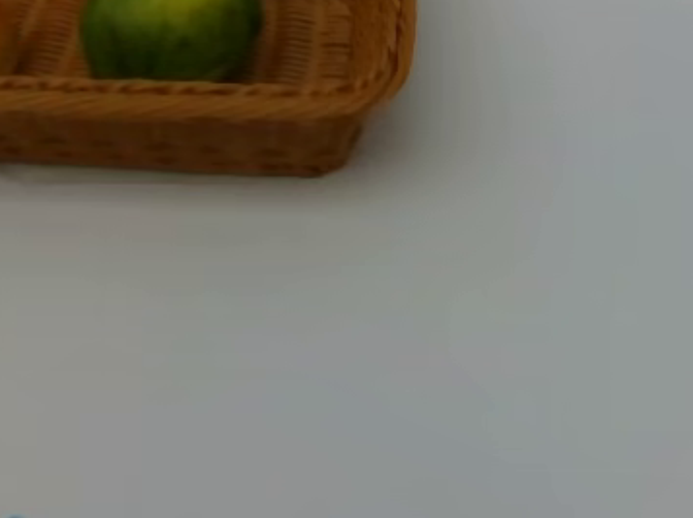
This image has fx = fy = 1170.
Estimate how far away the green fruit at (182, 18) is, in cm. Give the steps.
Real size ≈ 8.0 cm
Edge pixels: (82, 18), (261, 18)
Apparent size = 261 - 82 = 179 px
Depth = focal length * real size / apparent size = 1170 * 8.0 / 179 = 52.3 cm
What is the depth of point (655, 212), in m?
0.523
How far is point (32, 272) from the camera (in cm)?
50.2
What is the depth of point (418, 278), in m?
0.498
